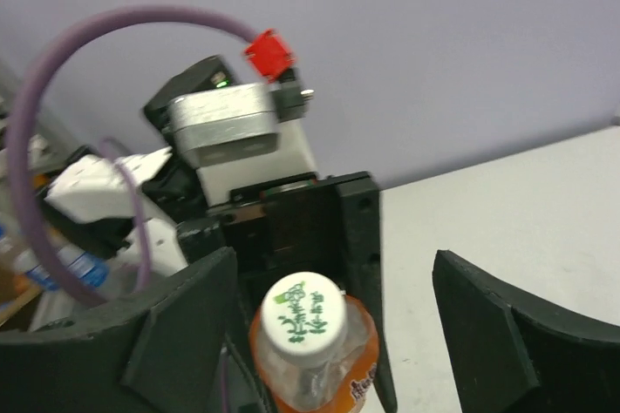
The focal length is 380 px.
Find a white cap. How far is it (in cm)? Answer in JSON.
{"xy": [304, 305], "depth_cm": 13.1}
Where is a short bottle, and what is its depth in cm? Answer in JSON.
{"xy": [312, 331], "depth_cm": 12.7}
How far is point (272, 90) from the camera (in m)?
0.166
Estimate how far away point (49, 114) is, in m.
0.570
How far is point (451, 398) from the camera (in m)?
0.554
